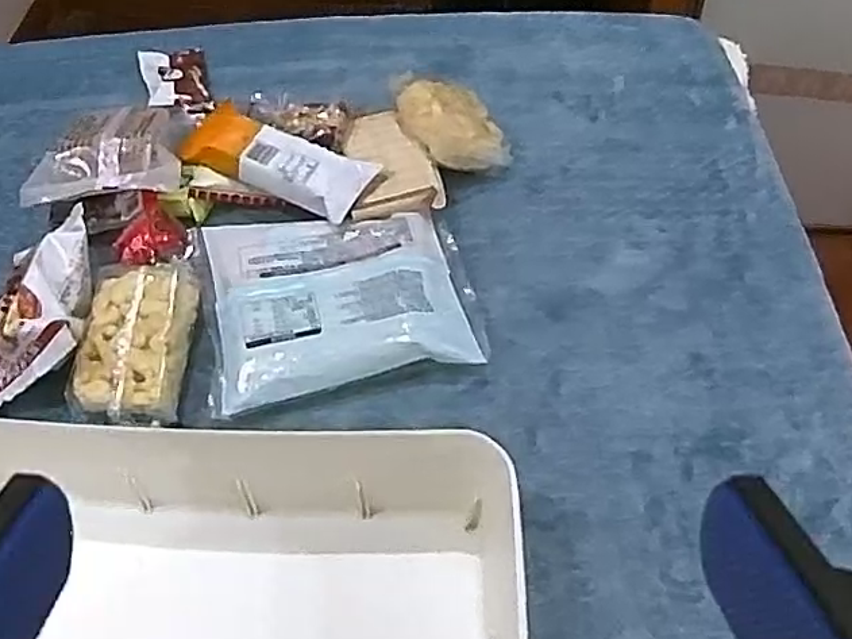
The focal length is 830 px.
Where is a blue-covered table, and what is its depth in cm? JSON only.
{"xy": [656, 266], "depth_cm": 51.6}
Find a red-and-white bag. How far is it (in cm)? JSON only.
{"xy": [35, 320], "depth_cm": 44.0}
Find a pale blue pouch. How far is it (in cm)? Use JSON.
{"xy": [339, 314], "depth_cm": 46.6}
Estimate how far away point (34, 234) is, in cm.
54.5
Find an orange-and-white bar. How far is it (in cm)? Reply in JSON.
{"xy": [285, 165], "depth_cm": 52.1}
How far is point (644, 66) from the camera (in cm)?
63.8
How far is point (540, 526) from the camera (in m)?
0.414
